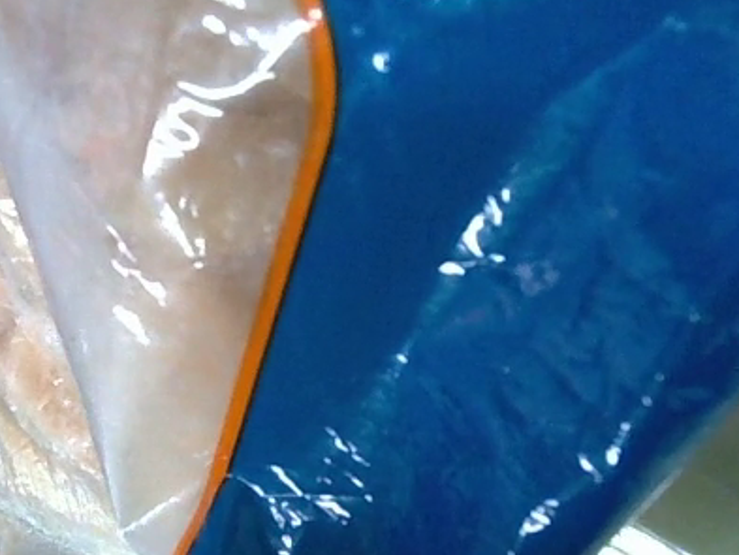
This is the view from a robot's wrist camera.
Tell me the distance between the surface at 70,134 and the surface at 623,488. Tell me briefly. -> Close to 7.3 cm.
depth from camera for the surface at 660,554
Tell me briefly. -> Close to 10.8 cm.
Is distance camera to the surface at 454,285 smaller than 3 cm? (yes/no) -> no
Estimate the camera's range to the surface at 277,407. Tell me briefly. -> I'd estimate 6.8 cm.
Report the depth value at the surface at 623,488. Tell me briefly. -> Approximately 5.9 cm.
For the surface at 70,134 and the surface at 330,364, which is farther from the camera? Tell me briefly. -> The more distant is the surface at 70,134.
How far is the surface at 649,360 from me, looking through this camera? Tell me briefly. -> Estimated at 5.9 cm.
